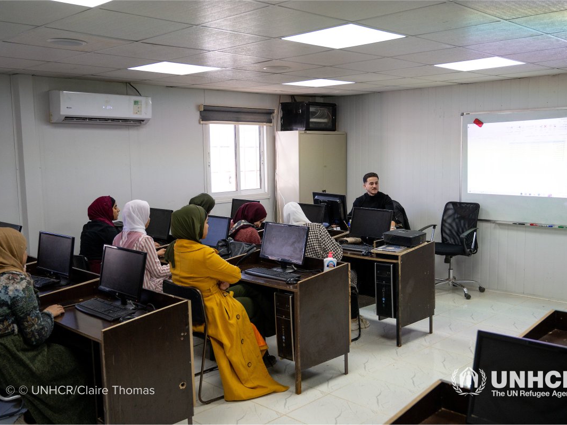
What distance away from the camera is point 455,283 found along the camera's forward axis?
254 inches

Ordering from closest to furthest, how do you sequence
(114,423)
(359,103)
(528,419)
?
1. (528,419)
2. (114,423)
3. (359,103)

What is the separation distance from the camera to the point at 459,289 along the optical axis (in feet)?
21.6

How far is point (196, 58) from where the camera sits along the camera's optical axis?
4383 mm

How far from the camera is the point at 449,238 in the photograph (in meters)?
6.61

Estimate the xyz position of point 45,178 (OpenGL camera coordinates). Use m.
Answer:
(-2.48, 0.35, -5.52)

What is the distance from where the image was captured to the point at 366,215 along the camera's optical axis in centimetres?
525

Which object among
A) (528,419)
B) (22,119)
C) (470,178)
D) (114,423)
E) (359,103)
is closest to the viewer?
(528,419)

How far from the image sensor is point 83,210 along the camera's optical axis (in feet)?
19.2

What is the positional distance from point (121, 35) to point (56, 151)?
8.45 ft

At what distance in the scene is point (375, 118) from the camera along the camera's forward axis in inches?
297

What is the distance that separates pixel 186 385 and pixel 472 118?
4.91 metres

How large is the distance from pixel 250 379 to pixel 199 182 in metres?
3.66

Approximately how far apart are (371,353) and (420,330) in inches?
30.9

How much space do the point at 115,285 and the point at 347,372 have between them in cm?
193

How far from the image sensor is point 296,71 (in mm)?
5135

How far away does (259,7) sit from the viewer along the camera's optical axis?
109 inches

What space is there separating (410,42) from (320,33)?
74cm

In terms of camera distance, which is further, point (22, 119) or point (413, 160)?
point (413, 160)

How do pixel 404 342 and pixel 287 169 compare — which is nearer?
pixel 404 342

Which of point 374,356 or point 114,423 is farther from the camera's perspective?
point 374,356

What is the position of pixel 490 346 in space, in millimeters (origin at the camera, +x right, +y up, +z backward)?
(659, -428, -1655)

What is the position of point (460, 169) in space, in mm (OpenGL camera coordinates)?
(2263, 550, -6629)
